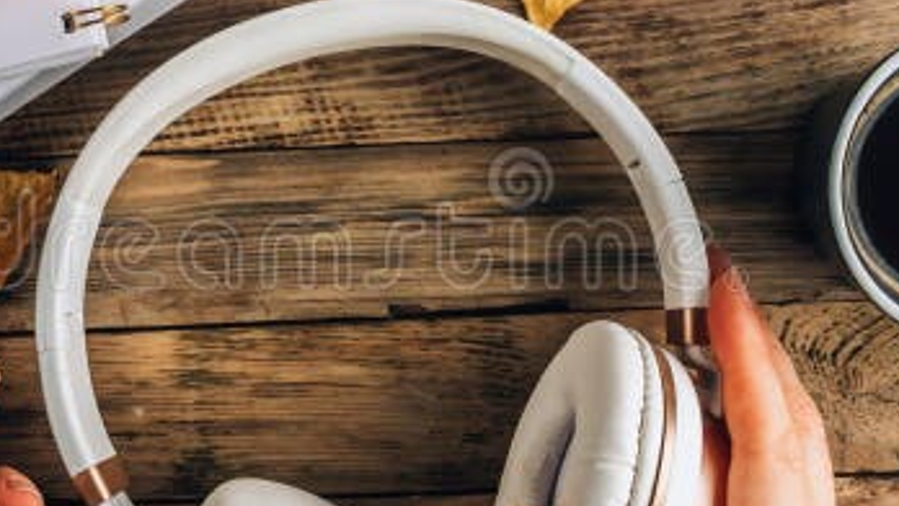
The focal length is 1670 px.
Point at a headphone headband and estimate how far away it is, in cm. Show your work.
Location: (259, 60)
Edges: (37, 323), (595, 65)
Apparent span = √((595 − 37)² + (323 − 65)²) = 615 px
Real span ≈ 15.1 cm
Distance = focal length × real span ÷ apparent span = 1670 × 15.1 ÷ 615 = 41.0 cm
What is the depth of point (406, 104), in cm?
48.4
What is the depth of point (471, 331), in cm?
48.8
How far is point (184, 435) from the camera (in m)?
0.488
